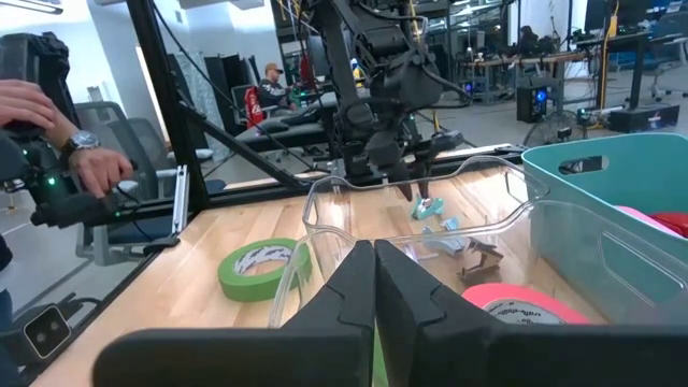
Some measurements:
The real-world distance between pixel column 452, row 200 and pixel column 102, row 54 is approximately 4.47 m.
Comparing pixel column 642, row 58 and pixel column 452, row 200, the more distant object is pixel column 642, row 58.
In camera coordinates, pixel column 241, row 242 has a depth of 0.59 m.
The vector from pixel column 642, row 58 to pixel column 242, row 45 has a length of 4.59 m.
From where the picture was taken, pixel column 102, row 54 is about 3.75 m away.
